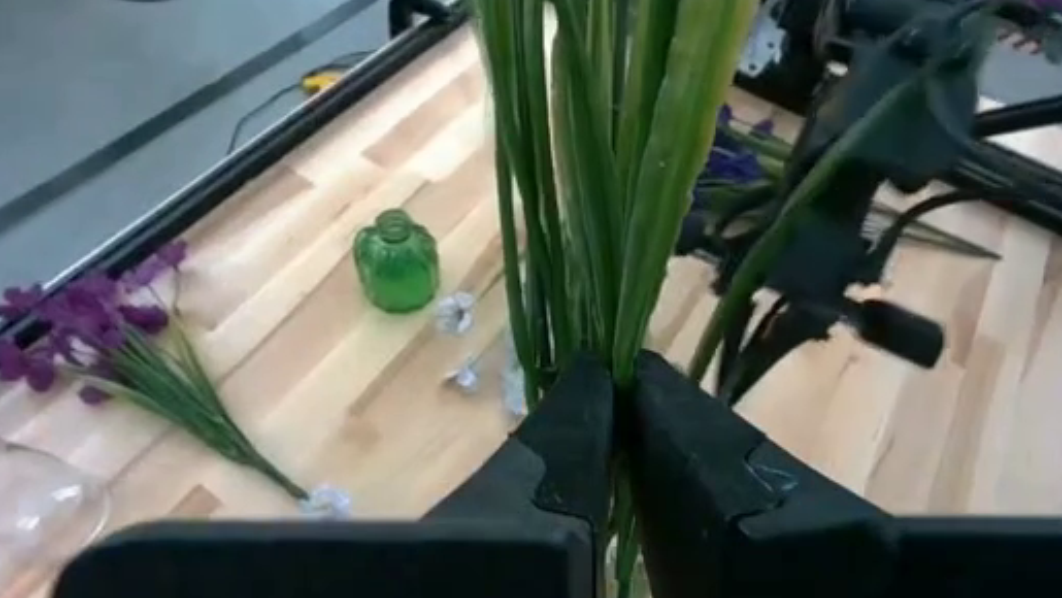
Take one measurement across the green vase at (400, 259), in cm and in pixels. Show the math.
True span: about 6.2 cm
Edges: (359, 272), (435, 250)
Apparent span = sqrt((435 - 359)^2 + (272 - 250)^2) = 79 px
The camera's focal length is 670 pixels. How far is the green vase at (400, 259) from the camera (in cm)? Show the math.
Depth = focal length * true span / apparent span = 670 * 6.2 / 79 = 52.6 cm
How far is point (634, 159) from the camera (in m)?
0.109
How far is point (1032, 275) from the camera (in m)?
0.644
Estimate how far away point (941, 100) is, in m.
0.313
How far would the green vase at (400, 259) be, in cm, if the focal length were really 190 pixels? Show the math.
Depth = focal length * true span / apparent span = 190 * 6.2 / 79 = 14.9 cm
